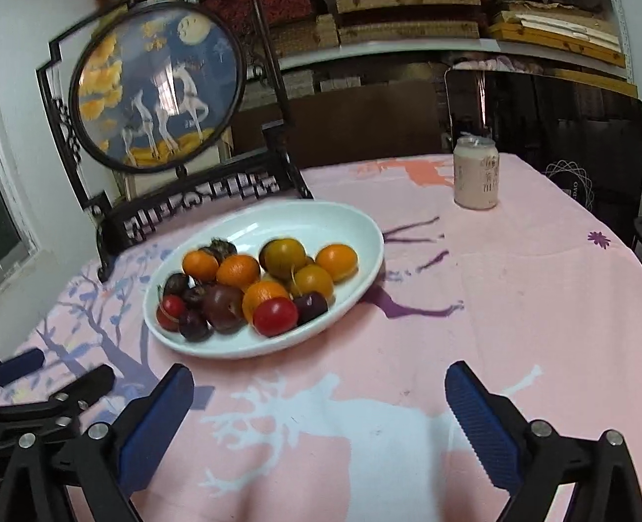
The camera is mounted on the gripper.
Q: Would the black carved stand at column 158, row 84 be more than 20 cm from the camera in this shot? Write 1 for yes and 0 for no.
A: 1
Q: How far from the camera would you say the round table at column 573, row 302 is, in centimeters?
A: Around 19.7 cm.
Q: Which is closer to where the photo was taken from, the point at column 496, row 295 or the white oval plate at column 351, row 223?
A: The point at column 496, row 295.
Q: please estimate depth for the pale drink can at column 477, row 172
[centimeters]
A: Around 34.0 cm.
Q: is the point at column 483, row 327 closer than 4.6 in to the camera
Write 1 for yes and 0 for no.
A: 0
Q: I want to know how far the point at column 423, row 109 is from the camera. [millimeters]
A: Around 977 mm.
